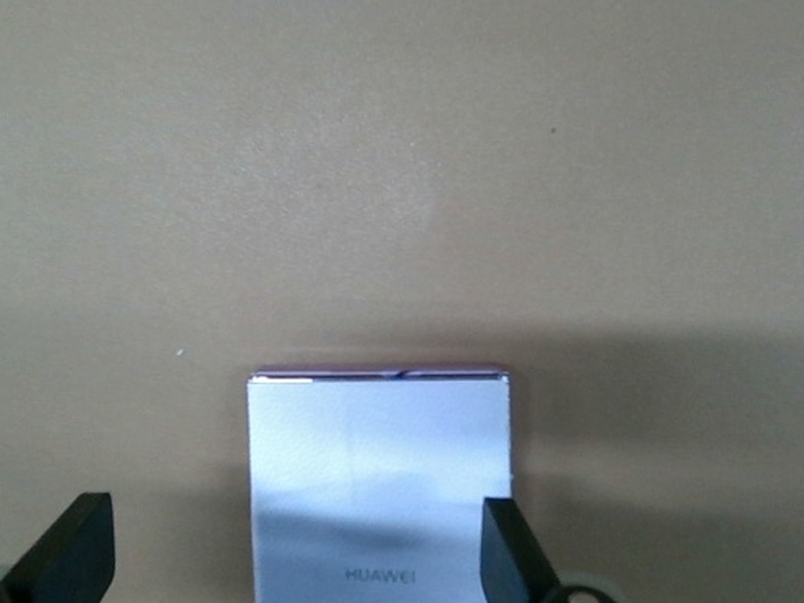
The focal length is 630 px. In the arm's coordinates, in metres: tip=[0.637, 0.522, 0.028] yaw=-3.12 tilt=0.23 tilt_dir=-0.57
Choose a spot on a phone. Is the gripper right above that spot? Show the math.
Phone: at (378, 511)
Where the gripper would land: (313, 500)
Error right in the image ~ 0.018 m
Error up in the image ~ -0.003 m
Image right, in the arm's axes = (cos(yaw), sin(yaw)) = (cos(-3.12), sin(-3.12)) = (-1.000, -0.022)
Image up, in the arm's axes = (-sin(yaw), cos(yaw)) = (0.022, -1.000)
Move = error right * image right + error up * image up = 0.018 * (-1.000, -0.022) + (-0.003) * (0.022, -1.000) = (-0.018, 0.003) m
Target = tip + move = (0.637, 0.522) + (-0.018, 0.003) = (0.619, 0.525) m
Length of the move = sqrt((-0.018)**2 + 0.003**2) = 0.018 m
Lined up (within 0.02 m)? 0.018 < 0.02, so yes
